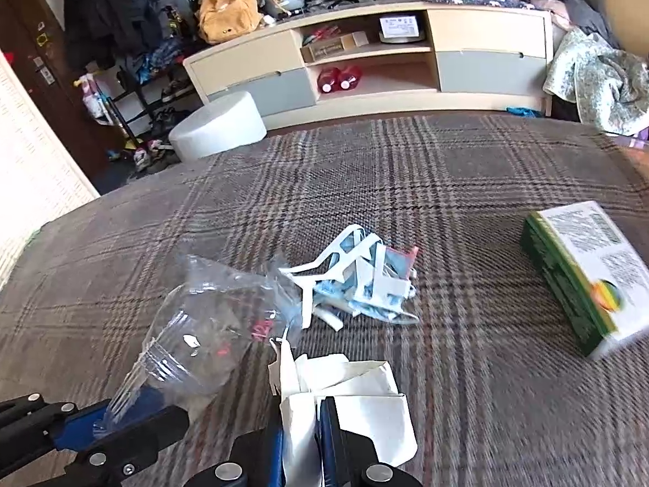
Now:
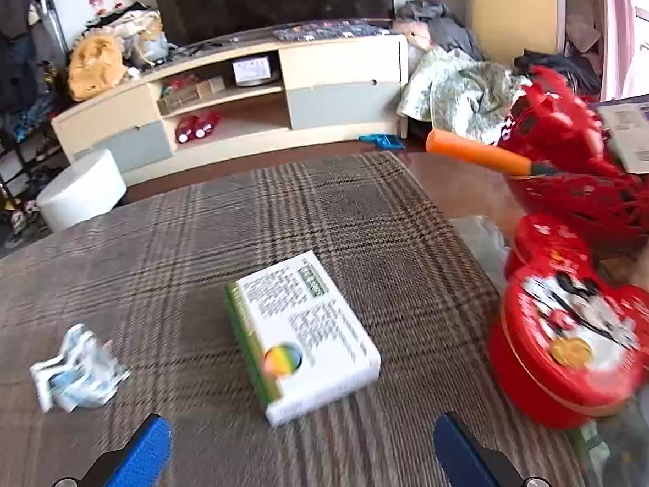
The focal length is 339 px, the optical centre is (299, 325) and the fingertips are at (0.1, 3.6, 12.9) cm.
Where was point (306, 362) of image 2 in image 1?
[627, 302]
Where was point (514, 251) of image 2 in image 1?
out of view
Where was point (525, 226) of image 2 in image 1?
out of view
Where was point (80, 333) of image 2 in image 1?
[360, 235]
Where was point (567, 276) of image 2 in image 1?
out of view
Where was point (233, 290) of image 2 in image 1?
[539, 220]
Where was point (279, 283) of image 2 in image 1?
[580, 223]
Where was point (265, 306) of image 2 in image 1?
[577, 242]
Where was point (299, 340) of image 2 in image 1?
[615, 280]
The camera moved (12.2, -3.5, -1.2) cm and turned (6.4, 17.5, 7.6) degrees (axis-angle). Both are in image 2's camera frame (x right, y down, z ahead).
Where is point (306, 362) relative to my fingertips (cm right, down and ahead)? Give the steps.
Match in image 1: (627, 302)
Lens distortion: too large to triangulate
Depth by eye ≈ 17.1 cm
Right of the camera = (x − centre x) × depth ÷ focal length = (306 − 299) × 17.1 ÷ 339 = 0.4 cm
Down from the camera = (y − centre y) × depth ÷ focal length = (362 − 325) × 17.1 ÷ 339 = 1.9 cm
From the fingertips = (right, down, depth) − fingertips = (0.4, 1.9, 17.1) − (0.1, 3.6, 12.9) = (0.3, -1.7, 4.2) cm
Between the fingers? no
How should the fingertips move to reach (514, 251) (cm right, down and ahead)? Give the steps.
Match in image 1: out of view, so can't triangulate
Depth by eye ≈ 19.2 cm
Right of the camera ≈ 14.6 cm
Down from the camera ≈ -5.0 cm
From the fingertips = (right, down, depth) − fingertips = (14.6, -5.0, 19.2) − (0.1, 3.6, 12.9) = (14.5, -8.6, 6.3) cm
Between the fingers? no
